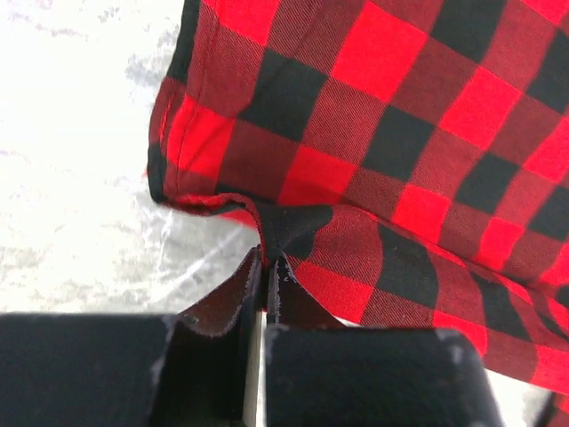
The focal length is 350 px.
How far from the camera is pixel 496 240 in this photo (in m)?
0.261

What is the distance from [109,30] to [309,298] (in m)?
0.155

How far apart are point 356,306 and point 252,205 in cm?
7.8

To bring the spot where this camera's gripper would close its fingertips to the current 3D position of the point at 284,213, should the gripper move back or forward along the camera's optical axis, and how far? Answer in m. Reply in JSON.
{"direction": "forward", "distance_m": 0.039}

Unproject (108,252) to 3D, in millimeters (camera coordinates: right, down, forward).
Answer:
(-106, 22, 210)

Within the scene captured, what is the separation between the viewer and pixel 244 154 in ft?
0.650

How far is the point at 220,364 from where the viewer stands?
0.048 m

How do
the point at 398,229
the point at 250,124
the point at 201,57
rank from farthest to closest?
the point at 398,229 → the point at 250,124 → the point at 201,57

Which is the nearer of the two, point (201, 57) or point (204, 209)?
point (201, 57)

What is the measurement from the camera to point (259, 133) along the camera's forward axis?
0.640ft

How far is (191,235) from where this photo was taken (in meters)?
0.217

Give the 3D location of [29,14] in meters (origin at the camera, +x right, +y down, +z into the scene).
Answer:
(-0.112, -0.089, 0.152)

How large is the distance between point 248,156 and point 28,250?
0.138 meters

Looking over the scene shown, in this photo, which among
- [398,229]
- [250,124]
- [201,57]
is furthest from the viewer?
[398,229]

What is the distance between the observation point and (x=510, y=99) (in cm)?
21.7

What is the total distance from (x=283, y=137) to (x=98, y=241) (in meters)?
0.126

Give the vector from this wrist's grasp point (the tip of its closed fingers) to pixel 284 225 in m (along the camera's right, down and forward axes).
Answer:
(0.006, -0.013, 0.030)

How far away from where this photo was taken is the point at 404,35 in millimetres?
188

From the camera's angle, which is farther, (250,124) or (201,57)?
(250,124)

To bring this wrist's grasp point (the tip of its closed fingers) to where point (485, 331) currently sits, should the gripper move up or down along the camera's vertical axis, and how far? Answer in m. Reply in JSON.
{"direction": "down", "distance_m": 0.056}

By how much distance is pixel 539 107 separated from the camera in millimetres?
224

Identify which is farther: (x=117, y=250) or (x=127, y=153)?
(x=117, y=250)

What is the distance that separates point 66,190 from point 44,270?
0.055 meters

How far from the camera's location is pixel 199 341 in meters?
0.041

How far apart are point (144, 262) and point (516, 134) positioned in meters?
0.257

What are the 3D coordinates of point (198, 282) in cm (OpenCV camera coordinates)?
(-5.7, 4.5, 23.4)

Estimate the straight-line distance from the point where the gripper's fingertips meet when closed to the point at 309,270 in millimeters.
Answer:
45
